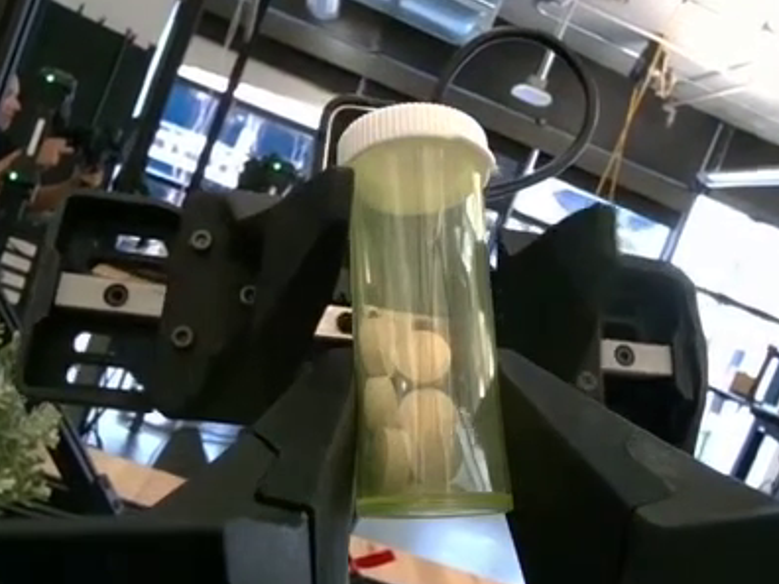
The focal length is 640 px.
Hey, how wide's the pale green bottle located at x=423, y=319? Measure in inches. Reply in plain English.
To fit around the pale green bottle located at x=423, y=319, the fingers should spread 0.8 in.
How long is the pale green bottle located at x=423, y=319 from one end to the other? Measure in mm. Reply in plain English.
The object referred to as the pale green bottle located at x=423, y=319 is roughly 60 mm long.
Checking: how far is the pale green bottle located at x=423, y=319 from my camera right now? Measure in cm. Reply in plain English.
The distance from the camera to the pale green bottle located at x=423, y=319 is 9.1 cm.
